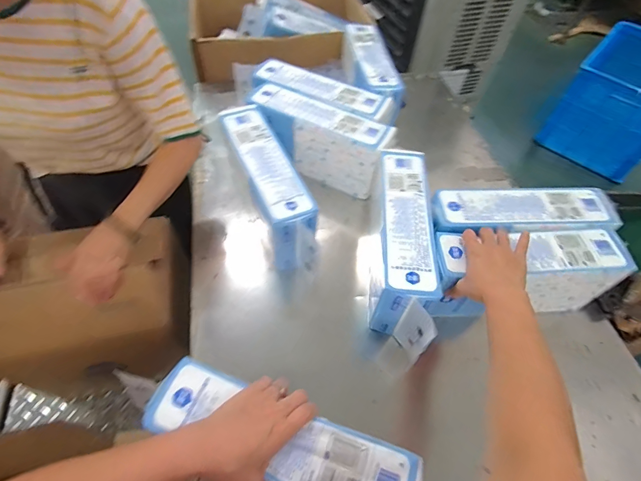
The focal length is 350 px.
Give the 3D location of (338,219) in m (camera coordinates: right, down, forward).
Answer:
(0.046, -0.052, 0.890)

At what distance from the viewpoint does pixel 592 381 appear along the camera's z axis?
24.11 inches

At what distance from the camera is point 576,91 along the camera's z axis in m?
1.84

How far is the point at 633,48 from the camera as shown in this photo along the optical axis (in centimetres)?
181.5

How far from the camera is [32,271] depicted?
0.69 metres

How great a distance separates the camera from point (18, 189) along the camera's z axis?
73.7 cm

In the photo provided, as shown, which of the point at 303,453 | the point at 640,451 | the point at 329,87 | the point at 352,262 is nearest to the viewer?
the point at 303,453

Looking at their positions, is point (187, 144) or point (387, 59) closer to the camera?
point (187, 144)

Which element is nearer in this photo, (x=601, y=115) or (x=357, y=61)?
(x=357, y=61)

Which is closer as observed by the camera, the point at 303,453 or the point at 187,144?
the point at 303,453

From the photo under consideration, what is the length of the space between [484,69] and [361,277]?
0.99 meters

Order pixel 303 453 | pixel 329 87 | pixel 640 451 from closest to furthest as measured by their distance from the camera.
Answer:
pixel 303 453 → pixel 640 451 → pixel 329 87

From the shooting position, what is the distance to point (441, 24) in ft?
3.71

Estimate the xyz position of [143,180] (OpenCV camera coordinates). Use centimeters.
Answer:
(-31.9, -10.8, 63.9)

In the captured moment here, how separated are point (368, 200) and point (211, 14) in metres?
0.88

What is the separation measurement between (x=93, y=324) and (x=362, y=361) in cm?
58.0

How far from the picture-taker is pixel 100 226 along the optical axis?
625 mm

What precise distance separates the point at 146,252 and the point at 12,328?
0.24 metres

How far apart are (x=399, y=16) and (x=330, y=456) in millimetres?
1328

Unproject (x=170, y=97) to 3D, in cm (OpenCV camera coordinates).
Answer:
(-25.3, -24.0, 59.5)

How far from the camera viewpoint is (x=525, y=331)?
0.39 m

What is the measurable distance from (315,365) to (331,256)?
0.927ft

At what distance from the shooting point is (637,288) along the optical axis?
65.2 centimetres
